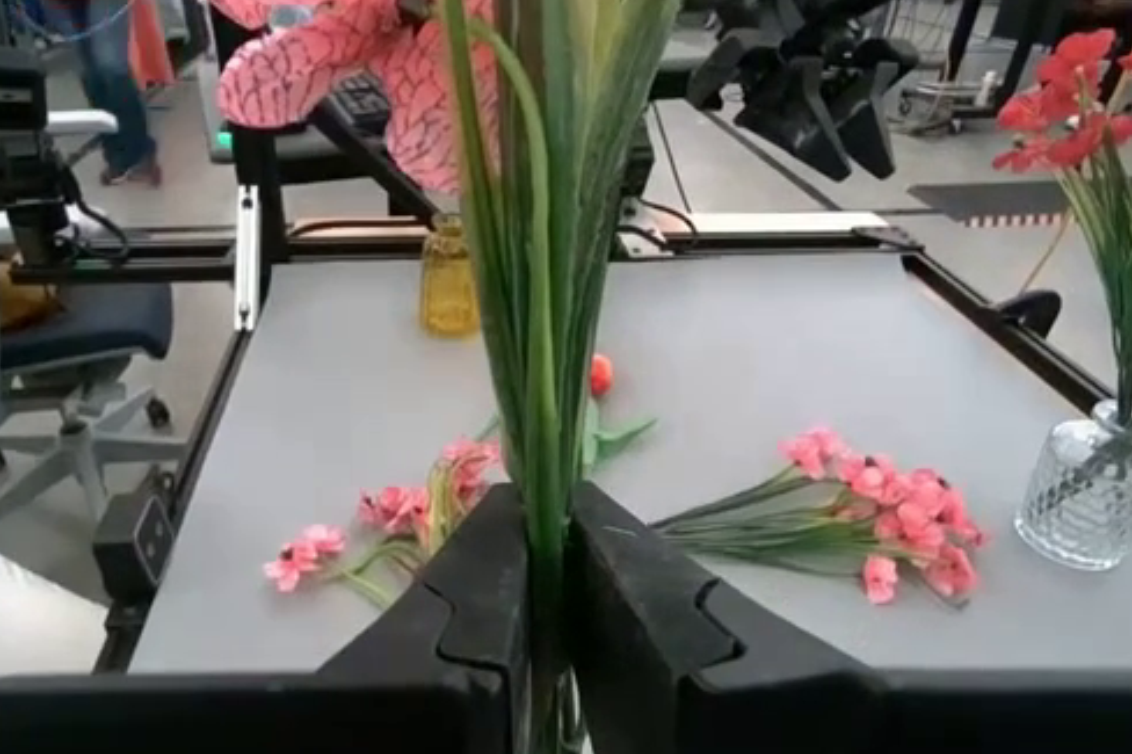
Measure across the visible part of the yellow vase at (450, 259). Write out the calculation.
Actual size: about 11.2 cm
Edge pixels: (450, 216), (450, 335)
Size in pixels = 335 - 216 = 119 px
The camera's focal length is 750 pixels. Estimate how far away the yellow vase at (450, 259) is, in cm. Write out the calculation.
Depth = focal length * actual size / size in pixels = 750 * 11.2 / 119 = 70.6 cm
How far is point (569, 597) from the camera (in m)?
0.09
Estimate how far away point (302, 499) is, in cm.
53.7
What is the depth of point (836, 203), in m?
3.43
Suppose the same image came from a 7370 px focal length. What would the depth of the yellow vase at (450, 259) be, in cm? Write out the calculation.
Depth = focal length * actual size / size in pixels = 7370 * 11.2 / 119 = 693.6 cm
